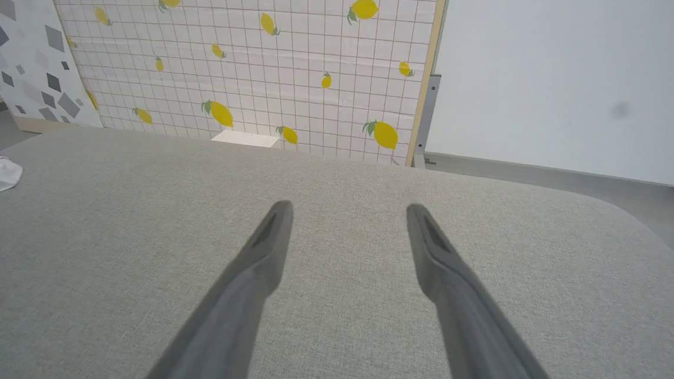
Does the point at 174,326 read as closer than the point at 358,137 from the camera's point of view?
Yes

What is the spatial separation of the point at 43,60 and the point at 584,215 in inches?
62.02

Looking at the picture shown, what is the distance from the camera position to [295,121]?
0.903m

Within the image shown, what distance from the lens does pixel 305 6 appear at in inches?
28.29

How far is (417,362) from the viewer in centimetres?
21.2

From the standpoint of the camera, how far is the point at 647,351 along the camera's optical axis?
227 millimetres

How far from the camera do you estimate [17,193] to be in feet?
1.083

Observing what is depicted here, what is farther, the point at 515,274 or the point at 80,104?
the point at 80,104

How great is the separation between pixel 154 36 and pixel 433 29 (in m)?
0.805

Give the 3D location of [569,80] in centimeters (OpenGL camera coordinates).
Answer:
(67.6, 31.6, -80.9)

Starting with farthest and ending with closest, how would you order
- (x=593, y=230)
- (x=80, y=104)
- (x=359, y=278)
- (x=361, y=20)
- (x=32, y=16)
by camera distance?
(x=80, y=104)
(x=32, y=16)
(x=361, y=20)
(x=593, y=230)
(x=359, y=278)

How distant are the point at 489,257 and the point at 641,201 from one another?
1076mm

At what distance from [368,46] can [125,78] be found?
0.821m

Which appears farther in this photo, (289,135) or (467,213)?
(289,135)

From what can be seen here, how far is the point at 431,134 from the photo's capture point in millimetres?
985

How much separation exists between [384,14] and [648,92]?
2.629 ft

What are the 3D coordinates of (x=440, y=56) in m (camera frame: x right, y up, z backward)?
(0.308, 0.396, -0.843)

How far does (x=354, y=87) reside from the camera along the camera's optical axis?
804 mm

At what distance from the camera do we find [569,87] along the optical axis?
819mm

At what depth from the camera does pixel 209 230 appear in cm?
28.6

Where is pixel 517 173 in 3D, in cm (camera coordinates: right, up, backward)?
(62.9, 5.5, -99.5)

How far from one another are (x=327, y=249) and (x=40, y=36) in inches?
51.46

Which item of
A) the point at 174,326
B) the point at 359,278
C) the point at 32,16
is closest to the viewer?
the point at 174,326
